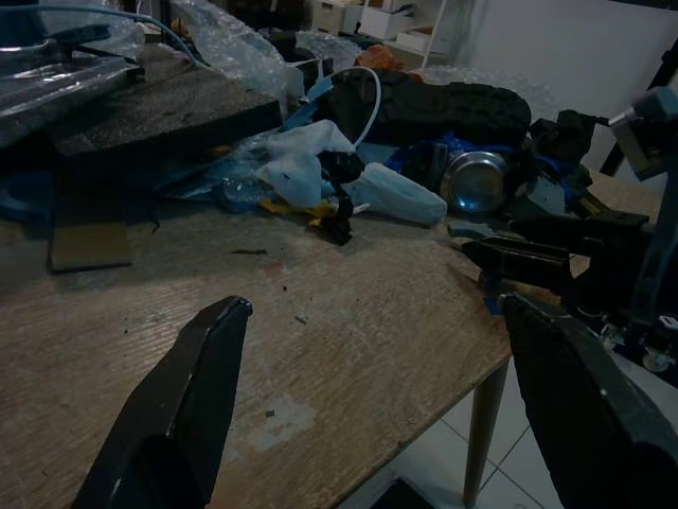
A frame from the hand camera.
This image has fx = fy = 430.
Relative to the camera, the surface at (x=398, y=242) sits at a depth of 13.3 in.
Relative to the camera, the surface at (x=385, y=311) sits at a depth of 10.4 in.
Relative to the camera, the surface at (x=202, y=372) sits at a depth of 3.1 in.
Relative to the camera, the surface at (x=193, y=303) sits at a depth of 9.3 in.
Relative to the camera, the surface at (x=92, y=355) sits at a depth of 7.7 in.
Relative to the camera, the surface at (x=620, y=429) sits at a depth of 2.6 in.
